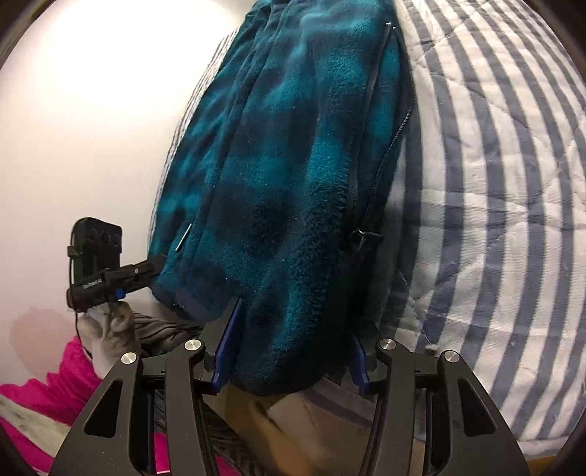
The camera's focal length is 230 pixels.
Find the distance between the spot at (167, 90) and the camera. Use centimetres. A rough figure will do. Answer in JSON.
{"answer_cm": 44}

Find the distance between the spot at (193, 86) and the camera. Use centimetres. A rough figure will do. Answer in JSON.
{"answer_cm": 48}

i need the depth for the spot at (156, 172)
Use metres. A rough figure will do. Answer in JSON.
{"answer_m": 0.48}

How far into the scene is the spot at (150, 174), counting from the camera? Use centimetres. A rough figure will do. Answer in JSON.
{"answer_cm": 47}

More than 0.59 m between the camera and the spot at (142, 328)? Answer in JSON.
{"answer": false}

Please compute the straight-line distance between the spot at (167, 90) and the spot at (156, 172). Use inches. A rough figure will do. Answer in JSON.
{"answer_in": 9}

